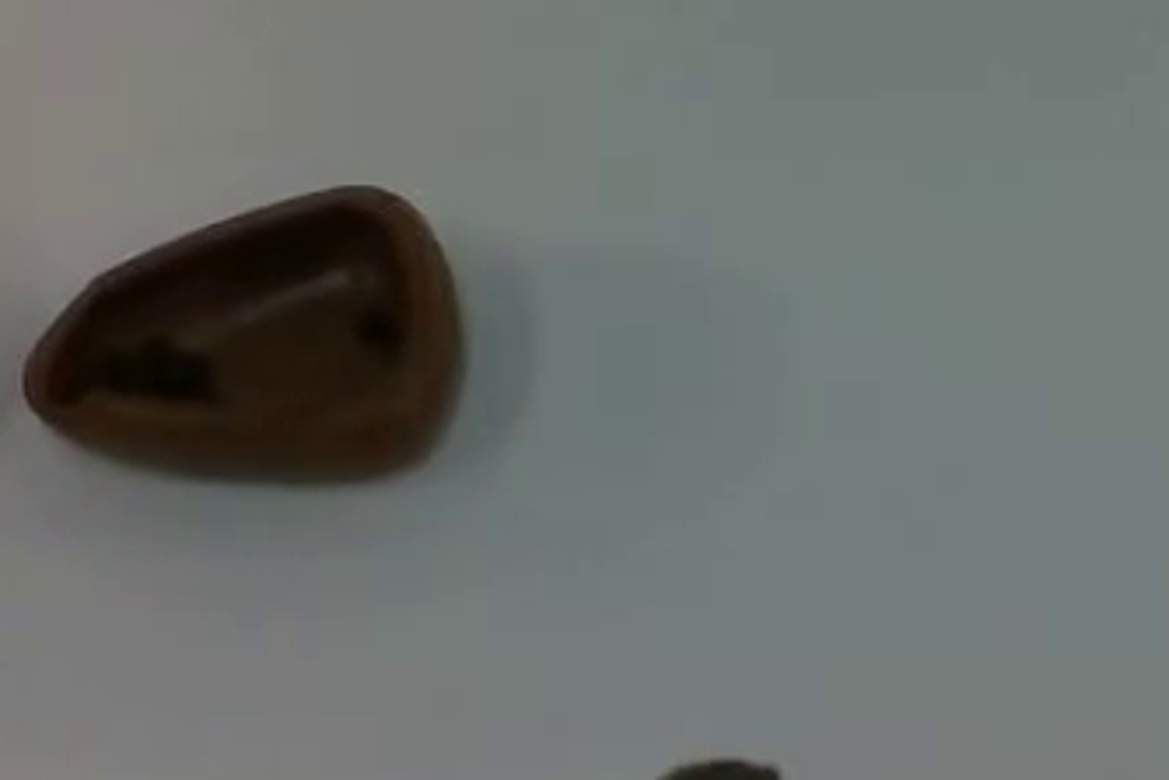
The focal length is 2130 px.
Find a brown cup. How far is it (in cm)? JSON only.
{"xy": [253, 341], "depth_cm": 49.1}
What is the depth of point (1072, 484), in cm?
47.0
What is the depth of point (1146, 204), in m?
0.524
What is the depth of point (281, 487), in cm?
47.7
